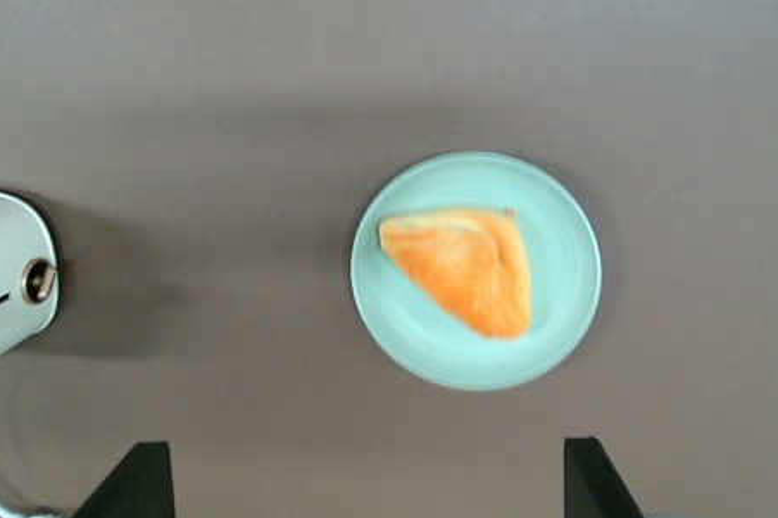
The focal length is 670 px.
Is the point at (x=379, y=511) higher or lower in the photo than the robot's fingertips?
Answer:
lower
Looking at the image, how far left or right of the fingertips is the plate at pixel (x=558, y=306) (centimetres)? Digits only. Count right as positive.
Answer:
12.3
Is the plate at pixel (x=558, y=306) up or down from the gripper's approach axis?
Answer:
down
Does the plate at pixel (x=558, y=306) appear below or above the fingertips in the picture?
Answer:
above
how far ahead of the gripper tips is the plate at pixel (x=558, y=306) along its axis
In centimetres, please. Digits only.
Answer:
38.2
